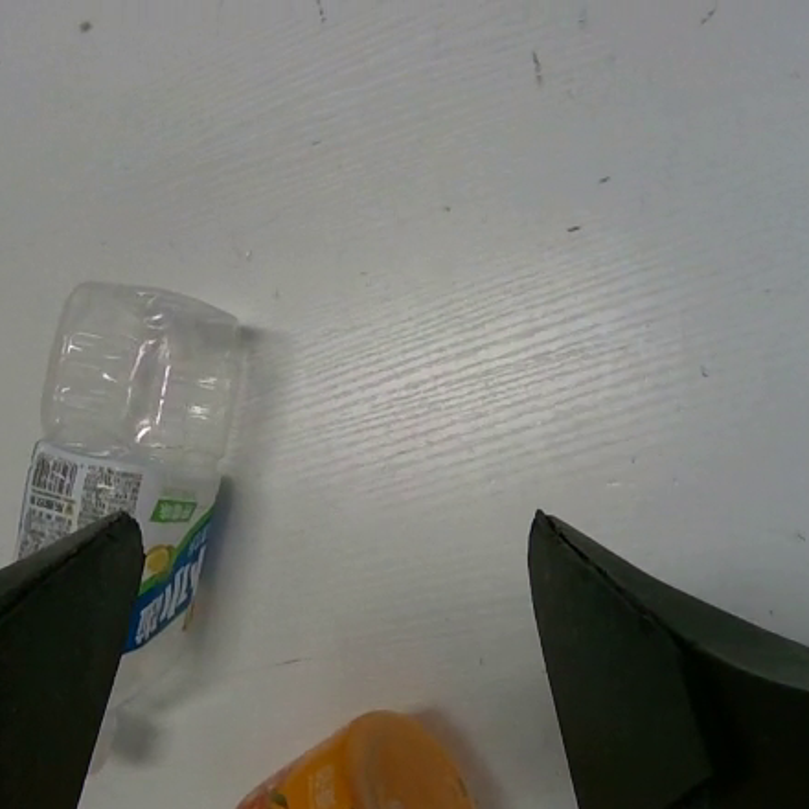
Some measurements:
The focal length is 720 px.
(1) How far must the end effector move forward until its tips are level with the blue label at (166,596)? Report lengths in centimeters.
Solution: approximately 5.1 cm
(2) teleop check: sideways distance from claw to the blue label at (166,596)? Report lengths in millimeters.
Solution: 71 mm to the left
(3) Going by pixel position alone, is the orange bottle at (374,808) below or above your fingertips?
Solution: below
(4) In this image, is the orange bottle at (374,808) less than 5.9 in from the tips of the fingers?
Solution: yes
